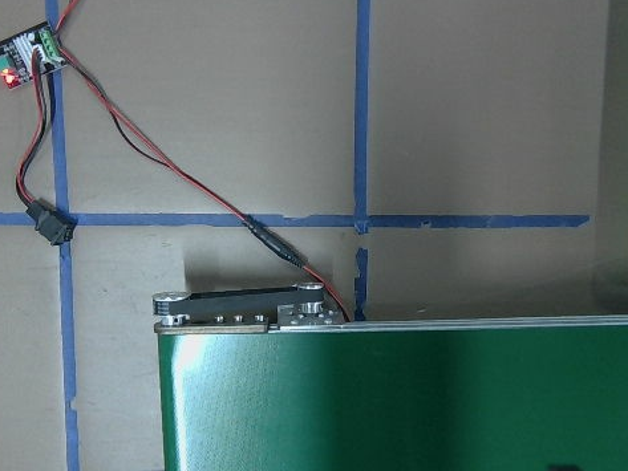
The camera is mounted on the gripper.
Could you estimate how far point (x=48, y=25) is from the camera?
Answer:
47.4 cm.
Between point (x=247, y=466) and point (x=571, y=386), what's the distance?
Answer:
23.9 cm.
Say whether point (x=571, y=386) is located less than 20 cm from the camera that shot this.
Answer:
Nope.
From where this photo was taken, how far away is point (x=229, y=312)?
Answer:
44.2 cm.
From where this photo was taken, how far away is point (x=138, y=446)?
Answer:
51.1 cm.
